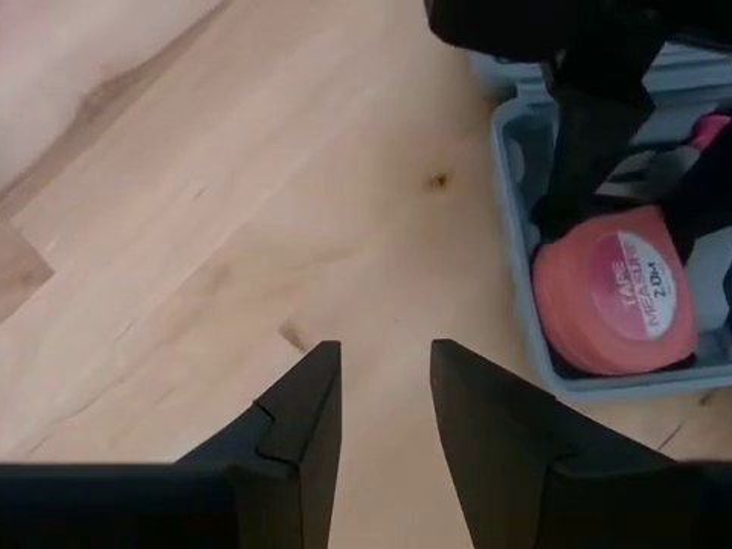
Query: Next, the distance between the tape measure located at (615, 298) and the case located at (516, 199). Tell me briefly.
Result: Around 5.6 cm, point to point.
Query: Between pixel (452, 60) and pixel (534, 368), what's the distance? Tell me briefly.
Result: It comes to 14.9 cm.
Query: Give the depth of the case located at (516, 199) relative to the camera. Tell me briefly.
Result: Roughly 21.3 cm from the viewpoint.
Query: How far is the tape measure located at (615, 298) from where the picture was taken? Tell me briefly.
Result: That's 18.8 cm.
